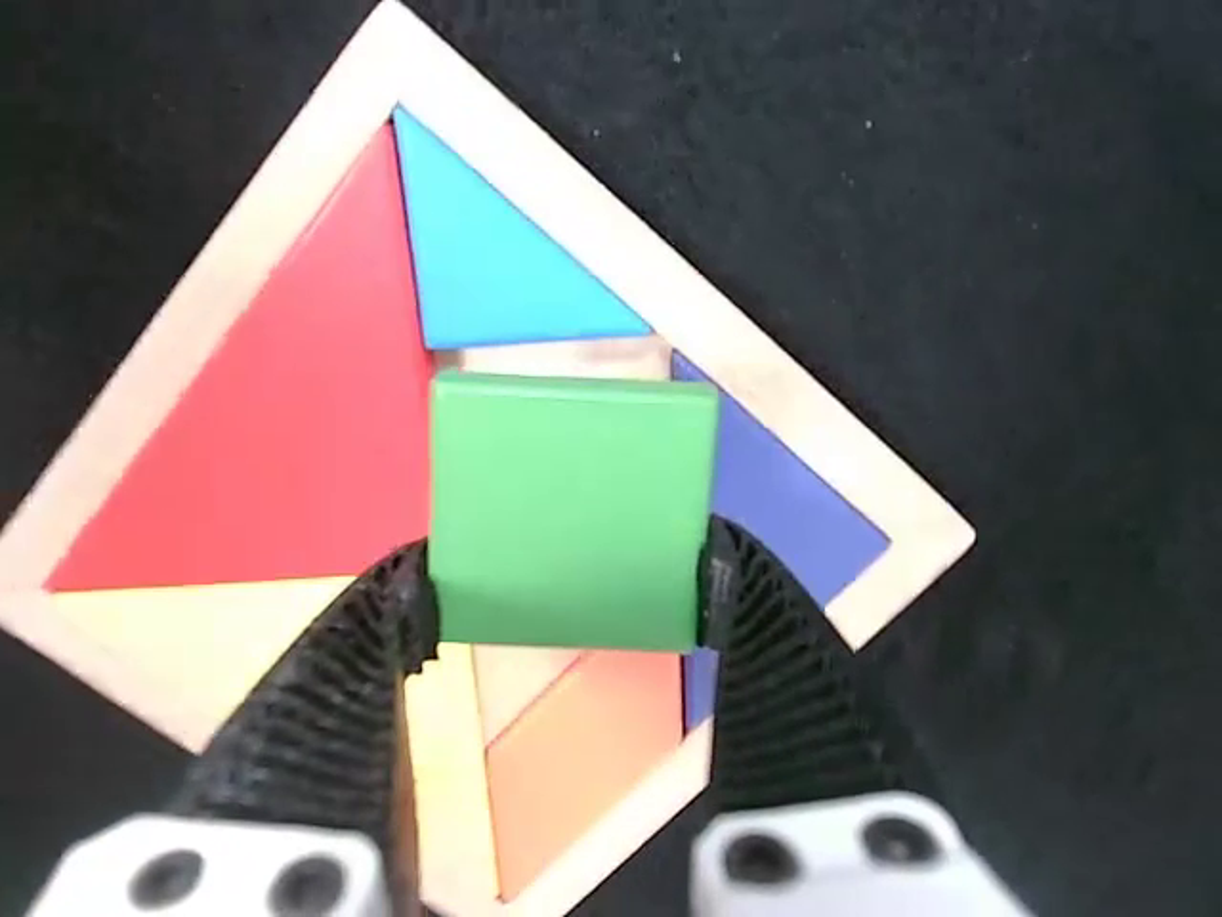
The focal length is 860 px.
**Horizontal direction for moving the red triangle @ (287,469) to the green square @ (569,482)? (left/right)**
right

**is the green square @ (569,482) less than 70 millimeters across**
Yes

